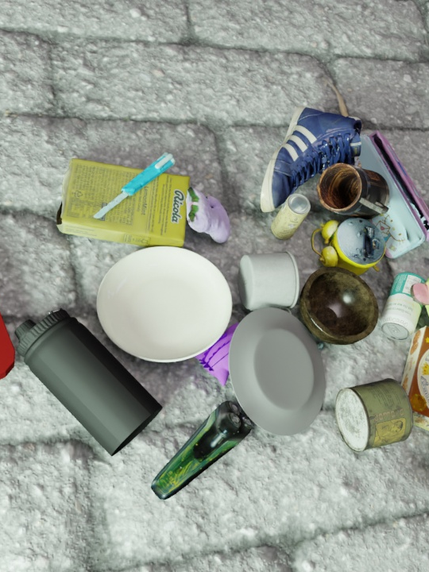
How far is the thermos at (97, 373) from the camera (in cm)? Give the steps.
Edges: (28, 319), (137, 435)
Physical span parallel to the image plane ≈ 19.9 cm
Span in pixels = √((137 - 28)² + (435 - 319)²) = 159 px
Focal length ≈ 730 px
Depth = focal length · physical span / span in pixels = 730 · 19.9 / 159 = 91.4 cm
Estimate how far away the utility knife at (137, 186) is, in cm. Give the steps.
Edges: (95, 218), (173, 156)
Physical span parallel to the image plane ≈ 14.2 cm
Span in pixels = √((173 - 95)² + (218 - 156)²) = 100 px
Depth = focal length · physical span / span in pixels = 730 · 14.2 / 100 = 103.7 cm
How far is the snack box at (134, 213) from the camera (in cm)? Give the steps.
Edges: (62, 194), (186, 214)
Physical span parallel to the image plane ≈ 18.3 cm
Span in pixels = √((186 - 62)² + (214 - 194)²) = 126 px
Depth = focal length · physical span / span in pixels = 730 · 18.3 / 126 = 106.0 cm
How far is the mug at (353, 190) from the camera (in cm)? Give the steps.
Edges: (317, 190), (389, 190)
Physical span parallel to the image plane ≈ 11.2 cm
Span in pixels = 389 - 317 = 72 px
Depth = focal length · physical span / span in pixels = 730 · 11.2 / 72 = 113.6 cm
